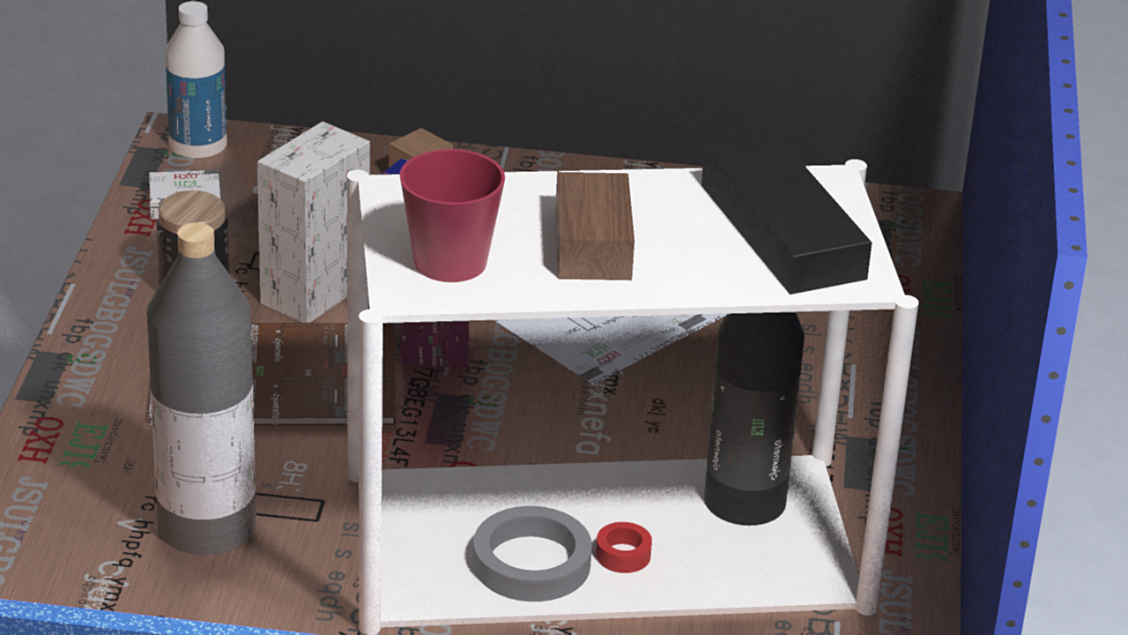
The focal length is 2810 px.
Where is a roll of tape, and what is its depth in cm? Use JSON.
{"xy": [619, 556], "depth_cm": 247.0}
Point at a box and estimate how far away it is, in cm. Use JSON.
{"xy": [307, 220], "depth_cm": 272.2}
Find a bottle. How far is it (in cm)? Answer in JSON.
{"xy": [753, 416], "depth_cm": 247.4}
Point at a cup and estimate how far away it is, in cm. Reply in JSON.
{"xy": [451, 212], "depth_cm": 222.5}
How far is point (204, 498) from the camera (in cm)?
245.1
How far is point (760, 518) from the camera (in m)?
2.54
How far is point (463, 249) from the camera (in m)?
2.25
